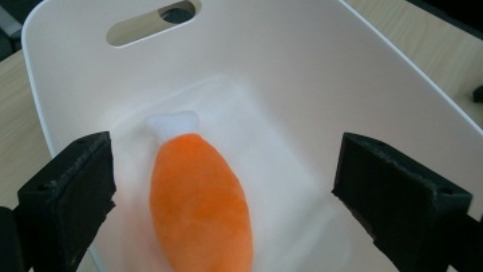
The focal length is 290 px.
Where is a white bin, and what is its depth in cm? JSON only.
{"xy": [291, 77], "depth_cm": 26.5}
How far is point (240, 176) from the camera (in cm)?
28.3
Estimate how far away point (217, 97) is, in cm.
31.9
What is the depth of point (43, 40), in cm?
18.1
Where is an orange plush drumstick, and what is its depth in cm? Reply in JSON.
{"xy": [198, 201], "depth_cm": 21.7}
